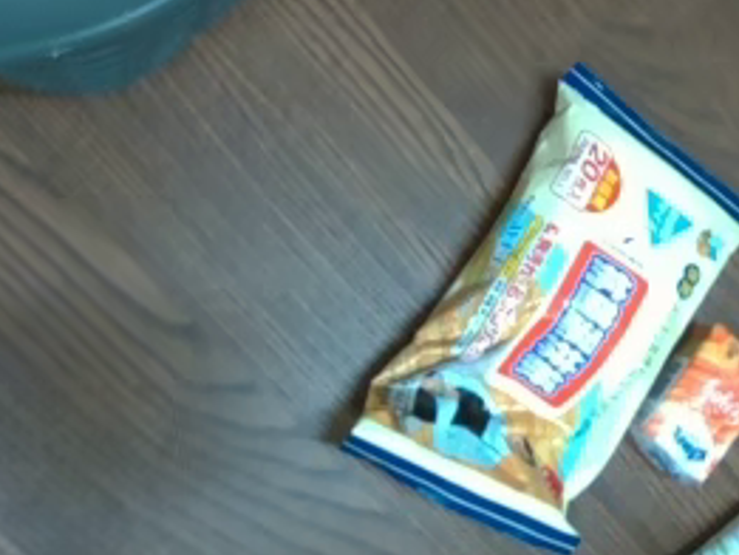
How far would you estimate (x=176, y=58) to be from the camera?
0.45m

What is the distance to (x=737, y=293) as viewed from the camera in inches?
19.82

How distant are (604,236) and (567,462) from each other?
11.8cm

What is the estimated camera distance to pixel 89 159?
440 millimetres

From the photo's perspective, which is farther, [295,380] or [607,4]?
[607,4]

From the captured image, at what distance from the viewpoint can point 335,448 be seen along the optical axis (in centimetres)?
45.5

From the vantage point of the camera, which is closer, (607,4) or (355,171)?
(355,171)

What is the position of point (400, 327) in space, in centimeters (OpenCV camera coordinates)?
(1.7, 2.5, 46.4)

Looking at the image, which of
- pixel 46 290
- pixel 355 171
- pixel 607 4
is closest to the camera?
pixel 46 290

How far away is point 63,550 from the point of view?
43.0cm

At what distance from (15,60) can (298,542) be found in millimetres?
330

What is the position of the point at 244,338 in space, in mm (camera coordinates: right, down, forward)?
(-56, 29, 449)

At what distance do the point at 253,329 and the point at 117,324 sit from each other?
59 mm

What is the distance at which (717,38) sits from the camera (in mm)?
507

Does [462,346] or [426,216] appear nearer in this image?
[462,346]

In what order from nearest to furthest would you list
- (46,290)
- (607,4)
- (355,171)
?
(46,290), (355,171), (607,4)

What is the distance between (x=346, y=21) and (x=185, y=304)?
0.513 ft

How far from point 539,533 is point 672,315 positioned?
0.428 ft

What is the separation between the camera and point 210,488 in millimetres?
443

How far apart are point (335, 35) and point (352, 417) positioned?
0.18 metres

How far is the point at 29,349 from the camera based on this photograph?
0.43 metres

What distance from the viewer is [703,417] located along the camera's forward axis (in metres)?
0.47

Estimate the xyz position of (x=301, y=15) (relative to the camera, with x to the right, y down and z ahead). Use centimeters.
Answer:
(-3.0, -12.4, 46.1)
